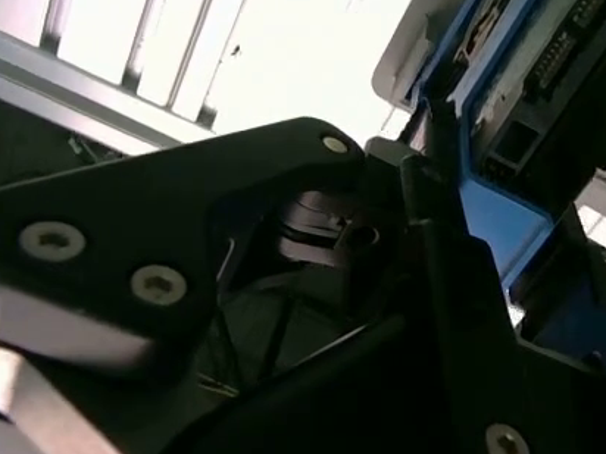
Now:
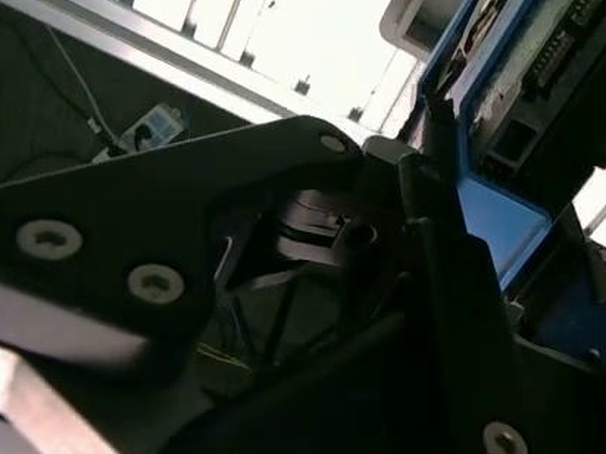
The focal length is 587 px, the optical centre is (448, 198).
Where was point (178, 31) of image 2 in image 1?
[117, 85]
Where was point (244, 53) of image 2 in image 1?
[203, 110]
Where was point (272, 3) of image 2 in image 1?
[236, 49]
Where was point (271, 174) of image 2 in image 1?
on the gripper
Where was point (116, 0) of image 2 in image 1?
[35, 47]
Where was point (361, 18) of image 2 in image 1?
[349, 67]
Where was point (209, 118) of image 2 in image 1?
hidden
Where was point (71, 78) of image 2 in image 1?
hidden
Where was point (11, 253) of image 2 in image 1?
on the gripper
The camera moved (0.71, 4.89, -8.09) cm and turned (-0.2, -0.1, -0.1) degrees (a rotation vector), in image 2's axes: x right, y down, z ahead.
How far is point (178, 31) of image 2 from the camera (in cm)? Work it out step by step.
In image 1: (117, 85)
Lens distortion: small
Corrected for the turn = (117, 85) rotated by (0.2, 0.1, 0.1) degrees = (118, 82)
Shift in x = 118 − 178 = -60 px
Pixels from centre = 118 − 448 = -330 px
Depth = (focal length × move right − pixels from centre × move ahead) ÷ shift = (587 × 0.71 − (-330) × (-8.09)) ÷ (-60) = (416.77 − 2669.7) ÷ (-60) = -2252.93 ÷ (-60) = 37.5 cm
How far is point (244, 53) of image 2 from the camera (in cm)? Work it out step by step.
In image 1: (203, 110)
Lens distortion: small
Corrected for the turn = (203, 110) rotated by (0.2, 0.1, 0.1) degrees = (204, 108)
Shift in y = 108 − 53 = 55 px
Pixels from centre = 108 − 198 = -90 px
Depth = (focal length × move down − pixels from centre × move ahead) ÷ shift = (587 × 4.89 − (-90) × (-8.09)) ÷ 55 = (2870.43 − 728.1) ÷ 55 = 2142.33 ÷ 55 = 39.0 cm
